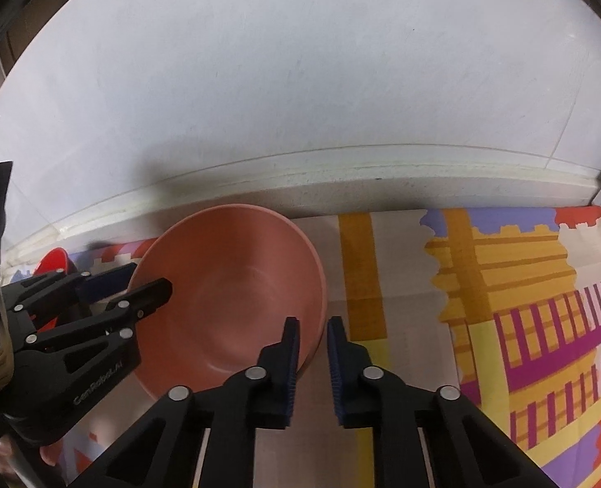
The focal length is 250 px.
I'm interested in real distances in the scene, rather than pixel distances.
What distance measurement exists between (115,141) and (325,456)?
0.868 feet

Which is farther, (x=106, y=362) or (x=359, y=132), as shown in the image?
(x=359, y=132)

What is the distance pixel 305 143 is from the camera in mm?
170

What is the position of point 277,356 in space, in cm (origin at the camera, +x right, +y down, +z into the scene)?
(-0.9, 4.3, 9.0)

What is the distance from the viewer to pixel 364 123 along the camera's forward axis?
0.155 metres

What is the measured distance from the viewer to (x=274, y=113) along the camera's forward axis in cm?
14.9

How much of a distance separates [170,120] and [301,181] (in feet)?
0.347

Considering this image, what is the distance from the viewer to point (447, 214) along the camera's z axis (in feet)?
0.605

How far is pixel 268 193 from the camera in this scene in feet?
0.614

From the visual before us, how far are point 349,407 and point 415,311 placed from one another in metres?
0.111

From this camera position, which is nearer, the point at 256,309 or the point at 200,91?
the point at 200,91

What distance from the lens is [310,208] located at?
19.7 centimetres

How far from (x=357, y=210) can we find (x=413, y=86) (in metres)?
0.106

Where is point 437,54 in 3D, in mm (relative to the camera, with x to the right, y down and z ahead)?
(80, -118, 106)

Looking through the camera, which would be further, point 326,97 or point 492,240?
point 492,240

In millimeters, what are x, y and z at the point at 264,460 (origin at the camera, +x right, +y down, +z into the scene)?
(-25, 136, 116)

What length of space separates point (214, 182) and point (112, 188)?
0.107 meters

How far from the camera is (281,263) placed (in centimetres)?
16.2

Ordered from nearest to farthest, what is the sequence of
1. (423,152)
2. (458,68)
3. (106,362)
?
(106,362) → (458,68) → (423,152)

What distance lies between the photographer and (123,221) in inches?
7.94

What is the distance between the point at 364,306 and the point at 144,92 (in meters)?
0.208

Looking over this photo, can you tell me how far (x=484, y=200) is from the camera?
183mm

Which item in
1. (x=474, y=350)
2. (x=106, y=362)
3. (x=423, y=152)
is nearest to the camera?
(x=106, y=362)
